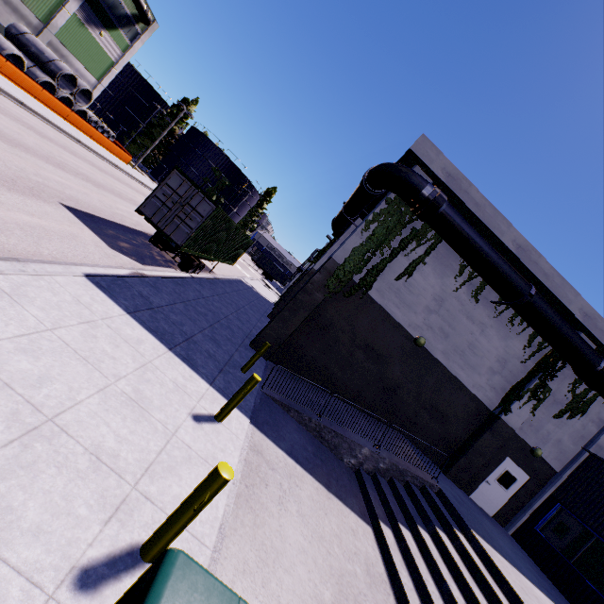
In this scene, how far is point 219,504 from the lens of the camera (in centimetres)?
438

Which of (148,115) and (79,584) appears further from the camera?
(148,115)

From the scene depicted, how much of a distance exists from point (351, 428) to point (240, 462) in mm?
5897

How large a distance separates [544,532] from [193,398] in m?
15.9

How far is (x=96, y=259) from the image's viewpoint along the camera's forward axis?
8.73 metres

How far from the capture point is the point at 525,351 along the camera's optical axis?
43.5ft

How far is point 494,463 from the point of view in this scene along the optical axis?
13.3 meters

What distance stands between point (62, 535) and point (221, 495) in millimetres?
2206

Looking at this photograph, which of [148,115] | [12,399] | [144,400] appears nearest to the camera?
[12,399]

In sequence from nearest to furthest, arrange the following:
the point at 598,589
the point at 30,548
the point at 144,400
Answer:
1. the point at 30,548
2. the point at 144,400
3. the point at 598,589

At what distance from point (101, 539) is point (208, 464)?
202cm

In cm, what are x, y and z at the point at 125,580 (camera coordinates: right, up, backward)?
(-163, -259, -280)

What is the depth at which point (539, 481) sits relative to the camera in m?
13.5

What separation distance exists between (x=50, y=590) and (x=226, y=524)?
2236mm

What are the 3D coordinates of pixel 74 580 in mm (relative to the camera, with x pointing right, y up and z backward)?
(-1910, -2337, -2531)

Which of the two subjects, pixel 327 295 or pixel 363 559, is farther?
pixel 327 295

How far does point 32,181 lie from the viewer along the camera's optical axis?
985 centimetres

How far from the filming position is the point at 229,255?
1977cm

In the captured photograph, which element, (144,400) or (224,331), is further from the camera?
(224,331)

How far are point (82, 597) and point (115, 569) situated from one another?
34 cm

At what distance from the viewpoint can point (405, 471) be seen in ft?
32.1

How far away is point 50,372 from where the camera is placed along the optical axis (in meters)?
4.04

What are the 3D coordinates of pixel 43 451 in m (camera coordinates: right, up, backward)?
(-2.71, -1.57, -3.17)
